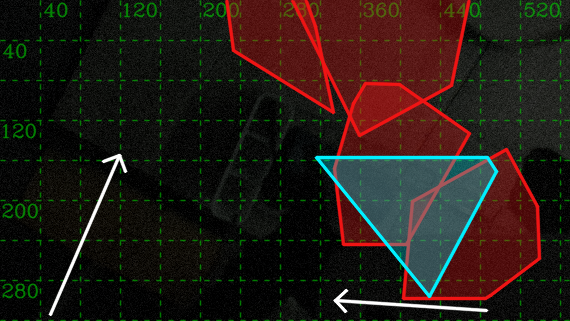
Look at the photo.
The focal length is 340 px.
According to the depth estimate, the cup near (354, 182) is 419mm from the camera.
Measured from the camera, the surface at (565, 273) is 73mm away.
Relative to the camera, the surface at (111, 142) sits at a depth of 491mm.
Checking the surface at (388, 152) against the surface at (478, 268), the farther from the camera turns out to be the surface at (388, 152).
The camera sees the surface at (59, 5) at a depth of 429mm.
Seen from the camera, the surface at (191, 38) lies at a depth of 471mm.
